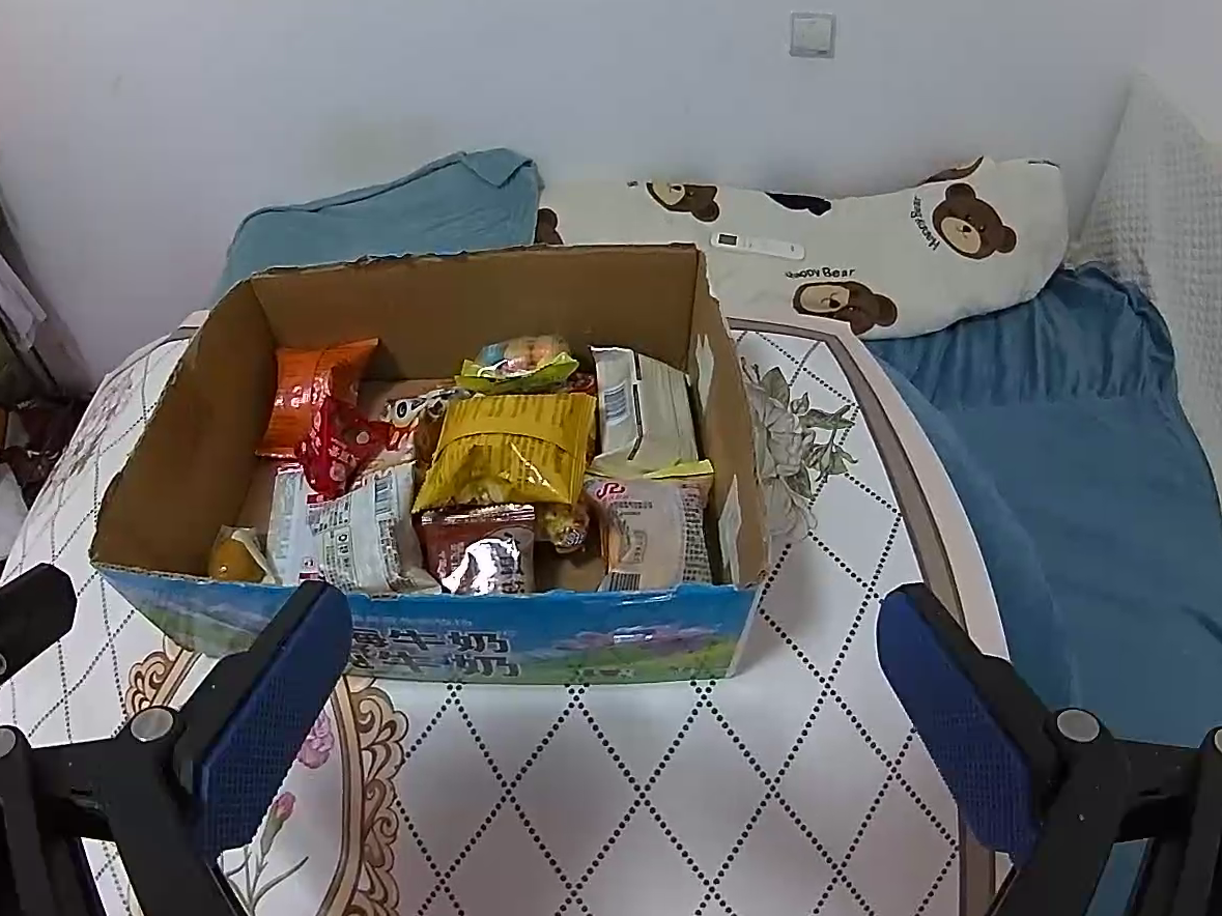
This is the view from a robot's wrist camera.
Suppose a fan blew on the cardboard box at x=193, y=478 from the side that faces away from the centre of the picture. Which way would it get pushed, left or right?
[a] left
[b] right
[b]
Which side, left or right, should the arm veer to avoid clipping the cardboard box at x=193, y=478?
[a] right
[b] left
[a]
